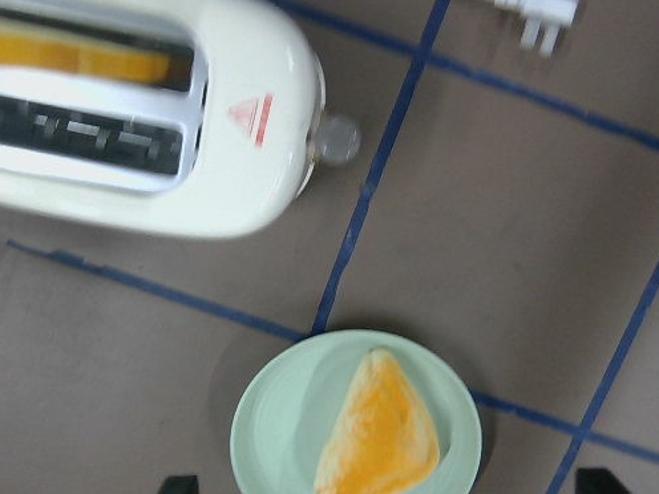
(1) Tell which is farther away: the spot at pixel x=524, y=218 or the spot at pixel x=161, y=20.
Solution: the spot at pixel x=524, y=218
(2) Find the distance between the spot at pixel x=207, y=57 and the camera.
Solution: ~0.294 meters
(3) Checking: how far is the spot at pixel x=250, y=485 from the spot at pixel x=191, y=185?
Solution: ~0.291 meters
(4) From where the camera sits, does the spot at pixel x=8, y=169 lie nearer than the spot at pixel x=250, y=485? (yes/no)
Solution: yes
